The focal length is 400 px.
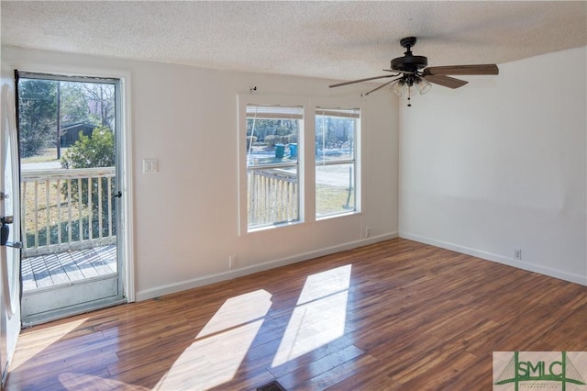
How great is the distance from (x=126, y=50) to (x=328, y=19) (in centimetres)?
167

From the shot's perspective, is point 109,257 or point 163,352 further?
point 109,257

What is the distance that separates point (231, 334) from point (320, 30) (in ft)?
7.50

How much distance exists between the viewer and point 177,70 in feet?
12.1

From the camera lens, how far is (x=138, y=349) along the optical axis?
2.78m

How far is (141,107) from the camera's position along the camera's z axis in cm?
352

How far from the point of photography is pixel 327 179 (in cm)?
504

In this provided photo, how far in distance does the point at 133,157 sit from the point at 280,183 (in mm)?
1679

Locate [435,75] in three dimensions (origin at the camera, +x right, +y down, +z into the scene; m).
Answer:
(1.06, -0.89, 2.99)

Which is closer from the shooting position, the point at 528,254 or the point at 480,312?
the point at 480,312

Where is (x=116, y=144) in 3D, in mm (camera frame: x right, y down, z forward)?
(-1566, -449, 3531)

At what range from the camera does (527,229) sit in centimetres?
431

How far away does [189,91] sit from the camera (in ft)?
12.3

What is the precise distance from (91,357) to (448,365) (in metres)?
2.35

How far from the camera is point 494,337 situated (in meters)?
2.89

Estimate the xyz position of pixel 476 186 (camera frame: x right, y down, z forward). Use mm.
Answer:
(2176, -104, 4758)

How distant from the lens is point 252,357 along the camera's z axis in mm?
2664

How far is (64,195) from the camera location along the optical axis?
381 centimetres

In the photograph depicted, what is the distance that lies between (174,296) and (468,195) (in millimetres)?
3550

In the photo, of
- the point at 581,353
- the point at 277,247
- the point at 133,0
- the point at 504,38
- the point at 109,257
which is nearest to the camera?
the point at 133,0

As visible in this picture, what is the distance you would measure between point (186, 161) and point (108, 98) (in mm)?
857

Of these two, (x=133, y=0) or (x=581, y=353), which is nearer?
(x=133, y=0)

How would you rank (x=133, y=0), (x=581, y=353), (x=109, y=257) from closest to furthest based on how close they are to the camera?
(x=133, y=0) → (x=581, y=353) → (x=109, y=257)
